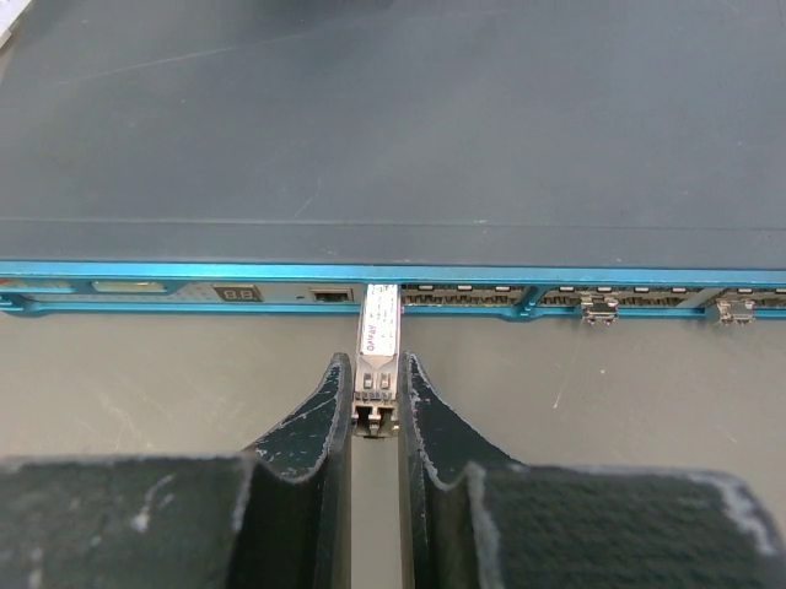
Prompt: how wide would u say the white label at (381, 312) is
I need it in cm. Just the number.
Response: 1.0

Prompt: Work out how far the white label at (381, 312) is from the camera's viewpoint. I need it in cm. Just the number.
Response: 15.1

